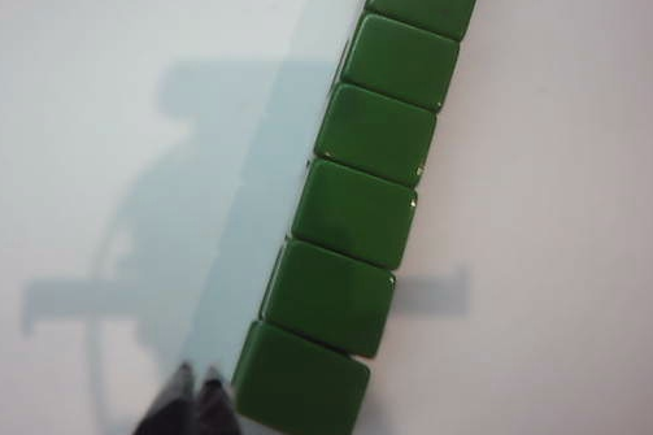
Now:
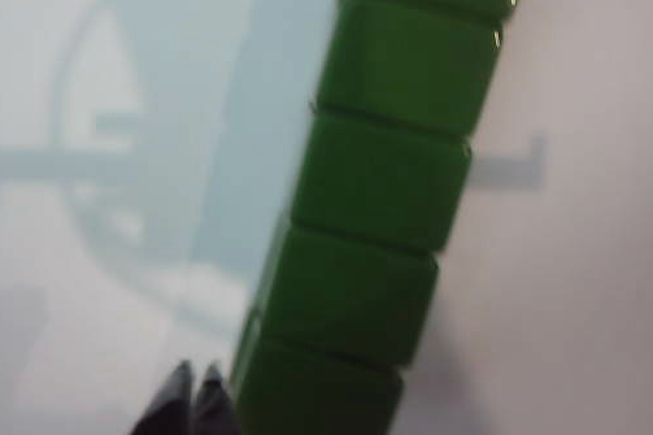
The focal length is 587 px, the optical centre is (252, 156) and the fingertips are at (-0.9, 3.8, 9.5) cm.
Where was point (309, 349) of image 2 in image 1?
[300, 336]
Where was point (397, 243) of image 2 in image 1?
[366, 259]
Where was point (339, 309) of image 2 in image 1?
[323, 306]
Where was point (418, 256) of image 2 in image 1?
[382, 268]
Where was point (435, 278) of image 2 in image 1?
[392, 291]
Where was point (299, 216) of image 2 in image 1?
[297, 231]
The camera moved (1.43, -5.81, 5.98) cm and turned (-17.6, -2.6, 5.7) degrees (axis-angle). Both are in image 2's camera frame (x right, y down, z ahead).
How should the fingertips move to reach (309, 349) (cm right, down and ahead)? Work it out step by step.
In image 1: (300, 336)
Lens distortion: small
Without the rotation = (300, 336) rotated by (17.6, 2.6, -5.7) degrees = (333, 144)
Disparity in y = 144 - 349 = -205 px
Pixels from centre = 144 - 156 = -12 px
Depth = (focal length * move down - pixels from centre * move ahead) / disparity = (587 * (-5.81) - (-12) * 5.98) / (-205) = (-3410.47 - (-71.76)) / (-205) = -3338.71 / (-205) = 16.3 cm
Right of the camera = (x - centre x) * depth / focal length = (309 - 252) * 16.3 / 587 = 1.6 cm
Down from the camera = (y - centre y) * depth / focal length = (349 - 156) * 16.3 / 587 = 5.4 cm
From the fingertips = (right, down, depth) - fingertips = (1.6, 5.4, 16.3) - (-0.9, 3.8, 9.5) = (2.5, 1.6, 6.8) cm
Would the fingertips close on that exact spot? no
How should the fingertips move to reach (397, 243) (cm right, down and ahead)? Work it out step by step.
In image 1: (366, 259)
Lens distortion: small
Without the rotation = (366, 259) rotated by (17.6, 2.6, -5.7) degrees = (394, 64)
Disparity in y = 64 - 243 = -179 px
Pixels from centre = 64 - 156 = -92 px
Depth = (focal length * move down - pixels from centre * move ahead) / disparity = (587 * (-5.81) - (-92) * 5.98) / (-179) = (-3410.47 - (-550.16)) / (-179) = -2860.31 / (-179) = 16.0 cm
Right of the camera = (x - centre x) * depth / focal length = (397 - 252) * 16.0 / 587 = 4.0 cm
Down from the camera = (y - centre y) * depth / focal length = (243 - 156) * 16.0 / 587 = 2.4 cm
From the fingertips = (right, down, depth) - fingertips = (4.0, 2.4, 16.0) - (-0.9, 3.8, 9.5) = (4.9, -1.4, 6.5) cm
Would the fingertips close on that exact spot? no
